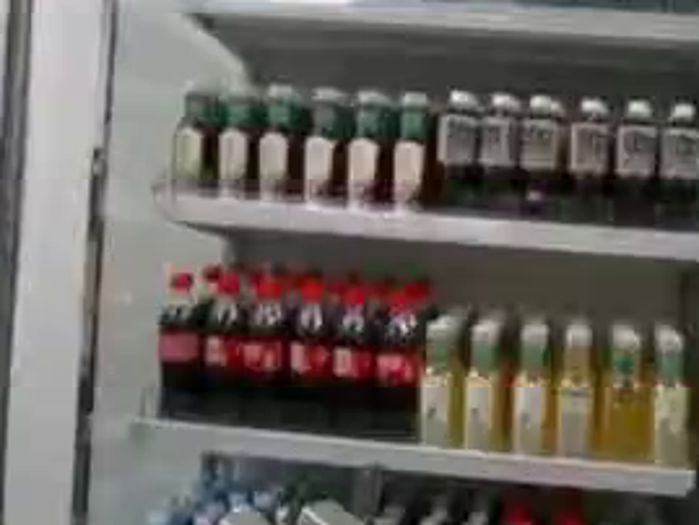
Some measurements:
farther one between point (x=58, y=414) and point (x=461, y=346): point (x=58, y=414)
point (x=484, y=107) depth from viewpoint: 139 cm
point (x=357, y=149)–point (x=276, y=305) distance: 28 cm
point (x=357, y=149) observed depth: 141 cm
depth to point (x=276, y=305): 144 cm
camera-to-point (x=206, y=378) distance: 146 cm
point (x=180, y=191) z distance from camera: 150 cm
